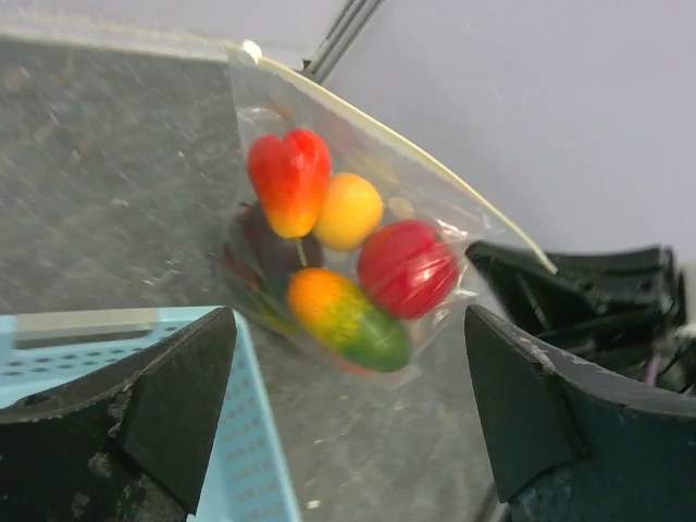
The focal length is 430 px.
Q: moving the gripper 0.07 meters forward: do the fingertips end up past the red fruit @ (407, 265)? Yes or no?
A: No.
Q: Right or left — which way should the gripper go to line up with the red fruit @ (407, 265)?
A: Right.
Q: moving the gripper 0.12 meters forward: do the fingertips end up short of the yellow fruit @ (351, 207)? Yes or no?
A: Yes.
